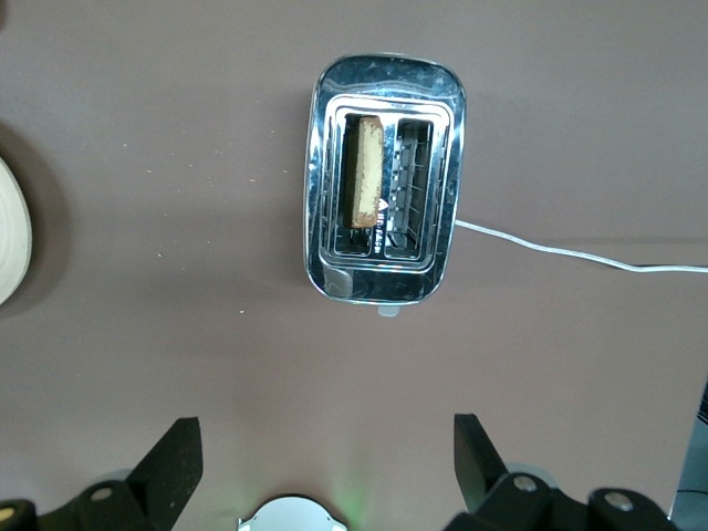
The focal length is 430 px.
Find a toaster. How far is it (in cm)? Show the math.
Location: (384, 177)
Endpoints: (373, 303), (392, 56)
Apparent size = √((392 − 373)² + (303 − 56)²) = 248 px
Real size ≈ 24.3 cm
Depth = focal length × real size ÷ apparent size = 430 × 24.3 ÷ 248 = 42.1 cm
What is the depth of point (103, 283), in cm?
62.2
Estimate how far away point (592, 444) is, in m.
0.720
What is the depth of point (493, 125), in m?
0.586
